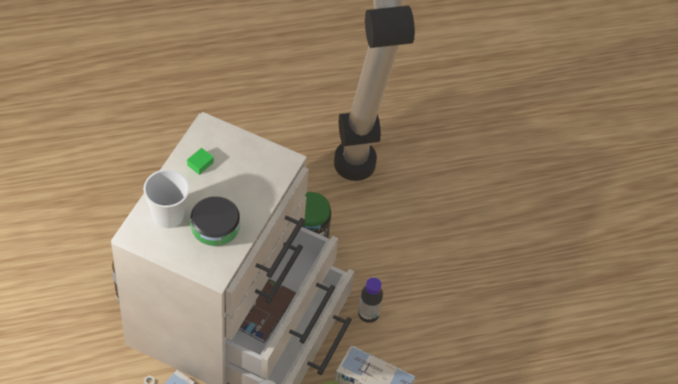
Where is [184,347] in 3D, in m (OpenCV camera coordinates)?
(-0.287, 0.288, 2.514)

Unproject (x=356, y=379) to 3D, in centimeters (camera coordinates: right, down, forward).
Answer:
(3.2, 35.1, 253.8)

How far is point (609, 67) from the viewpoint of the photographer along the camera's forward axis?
10.188ft

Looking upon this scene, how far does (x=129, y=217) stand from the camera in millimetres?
2356

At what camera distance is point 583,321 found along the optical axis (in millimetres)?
2725

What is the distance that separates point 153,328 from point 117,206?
1.270 ft

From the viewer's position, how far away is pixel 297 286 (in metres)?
2.608

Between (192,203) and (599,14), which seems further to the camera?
(599,14)

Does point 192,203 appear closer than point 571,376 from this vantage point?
Yes

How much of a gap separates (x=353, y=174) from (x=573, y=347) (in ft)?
1.900

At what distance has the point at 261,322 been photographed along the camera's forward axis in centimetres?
254.7

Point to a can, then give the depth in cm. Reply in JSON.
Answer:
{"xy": [215, 221], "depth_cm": 232.1}

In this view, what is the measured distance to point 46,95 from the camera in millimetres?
2955

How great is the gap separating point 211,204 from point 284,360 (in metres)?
0.427

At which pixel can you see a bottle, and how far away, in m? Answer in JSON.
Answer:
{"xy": [371, 301], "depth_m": 2.622}

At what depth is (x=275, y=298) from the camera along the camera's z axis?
2.578 metres

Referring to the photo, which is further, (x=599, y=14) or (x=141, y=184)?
(x=599, y=14)

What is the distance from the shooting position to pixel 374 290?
8.526 feet

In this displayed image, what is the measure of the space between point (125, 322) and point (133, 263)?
9.61 inches
